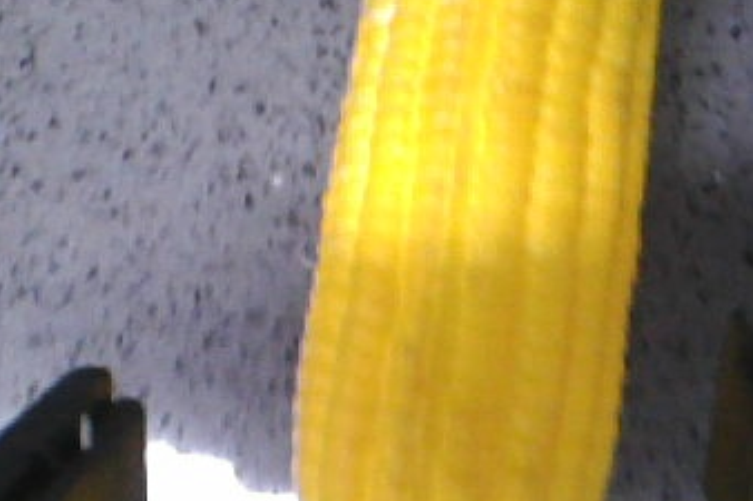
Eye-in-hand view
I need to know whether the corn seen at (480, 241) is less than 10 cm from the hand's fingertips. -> yes
